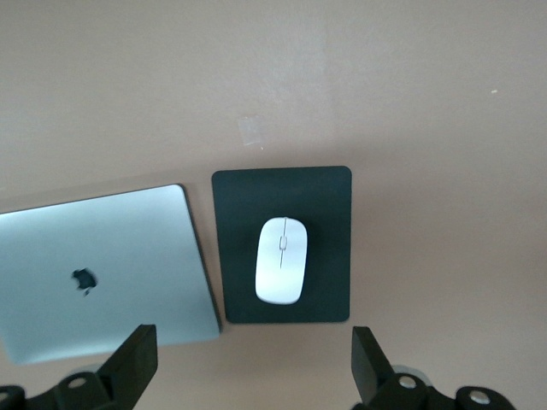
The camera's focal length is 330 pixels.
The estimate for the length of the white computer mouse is 0.110 m.
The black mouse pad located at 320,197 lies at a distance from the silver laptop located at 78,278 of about 0.320 m.
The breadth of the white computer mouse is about 0.057 m.
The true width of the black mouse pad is 0.161 m.
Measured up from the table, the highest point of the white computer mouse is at 0.018 m.
